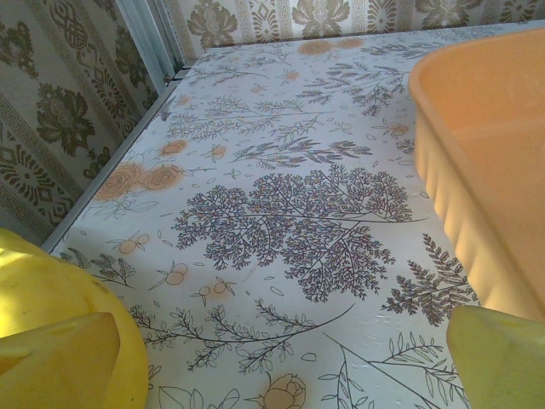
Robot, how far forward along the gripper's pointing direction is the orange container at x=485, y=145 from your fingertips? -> 15.0 cm.
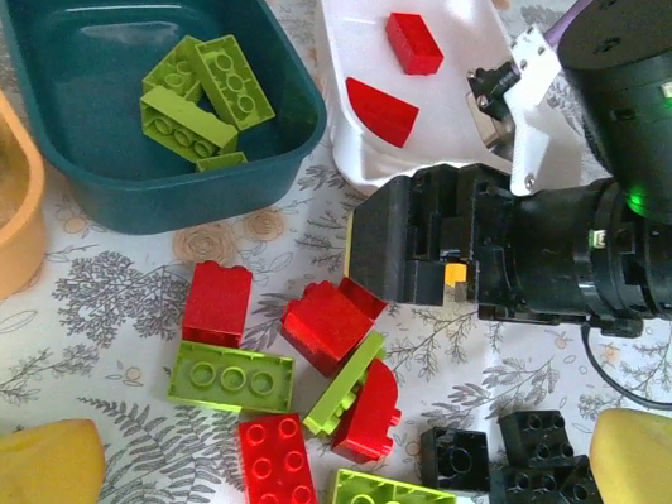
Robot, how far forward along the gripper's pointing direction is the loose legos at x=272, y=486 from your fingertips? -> 9.2 cm.
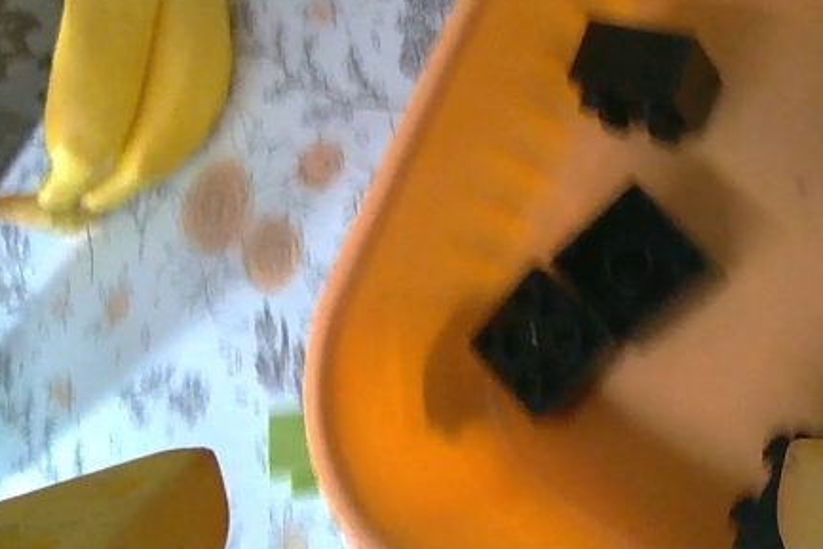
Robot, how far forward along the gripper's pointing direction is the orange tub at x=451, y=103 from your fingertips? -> 11.1 cm.
